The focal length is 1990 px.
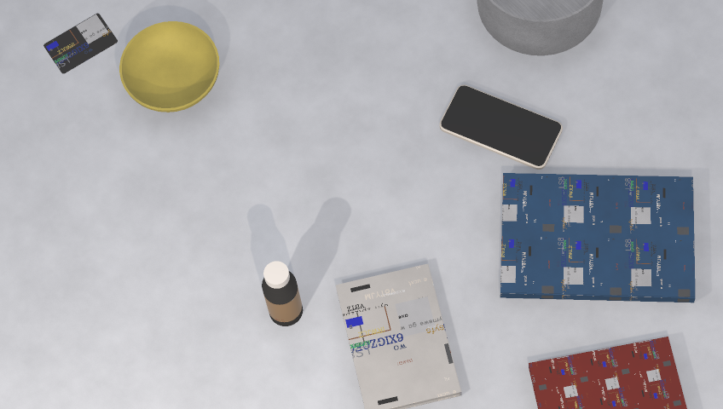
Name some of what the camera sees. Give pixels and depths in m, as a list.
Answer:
- card (80, 43): 2.641 m
- phone (500, 127): 2.547 m

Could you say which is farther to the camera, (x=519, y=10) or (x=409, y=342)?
(x=519, y=10)

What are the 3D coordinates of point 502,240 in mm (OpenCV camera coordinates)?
(176, 45, 2474)

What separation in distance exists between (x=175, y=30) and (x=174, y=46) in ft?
0.074

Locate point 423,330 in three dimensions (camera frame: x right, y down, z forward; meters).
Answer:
(0.076, 0.154, 2.435)

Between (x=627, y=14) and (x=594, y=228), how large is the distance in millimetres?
317

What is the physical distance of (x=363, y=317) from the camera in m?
2.446

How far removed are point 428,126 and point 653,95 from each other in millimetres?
293

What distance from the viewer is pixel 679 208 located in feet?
8.130

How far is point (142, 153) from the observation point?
257.1cm

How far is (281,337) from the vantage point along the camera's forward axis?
2.457m

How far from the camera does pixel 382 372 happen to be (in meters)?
2.416

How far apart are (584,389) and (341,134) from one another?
0.464 meters

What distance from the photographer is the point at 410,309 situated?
244.7 cm

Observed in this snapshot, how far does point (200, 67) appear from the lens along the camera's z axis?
2.611 meters

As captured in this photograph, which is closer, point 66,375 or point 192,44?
point 66,375

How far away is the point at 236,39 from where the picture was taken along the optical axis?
8.631ft

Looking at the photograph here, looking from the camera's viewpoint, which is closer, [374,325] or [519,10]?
[374,325]
